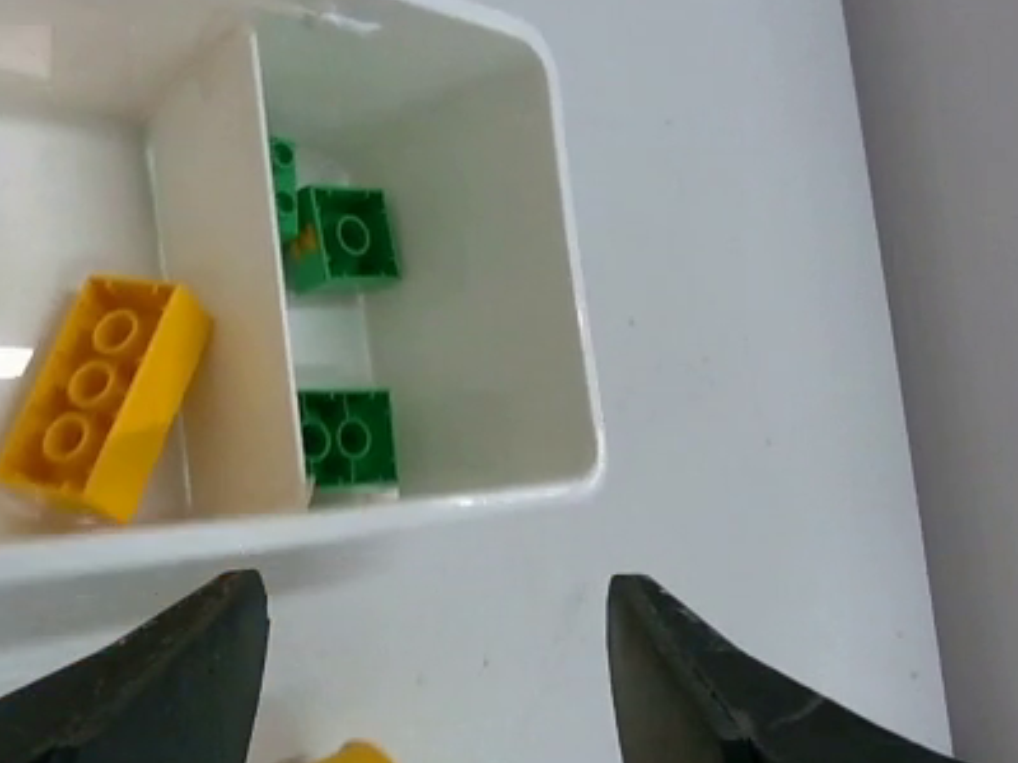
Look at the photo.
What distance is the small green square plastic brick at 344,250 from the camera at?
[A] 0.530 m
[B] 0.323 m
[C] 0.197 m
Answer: B
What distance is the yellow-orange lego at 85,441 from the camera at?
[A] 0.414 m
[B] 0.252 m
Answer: B
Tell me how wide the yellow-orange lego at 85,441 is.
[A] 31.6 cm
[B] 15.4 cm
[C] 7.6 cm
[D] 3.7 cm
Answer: D
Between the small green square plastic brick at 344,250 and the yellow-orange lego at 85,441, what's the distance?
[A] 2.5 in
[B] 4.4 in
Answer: B
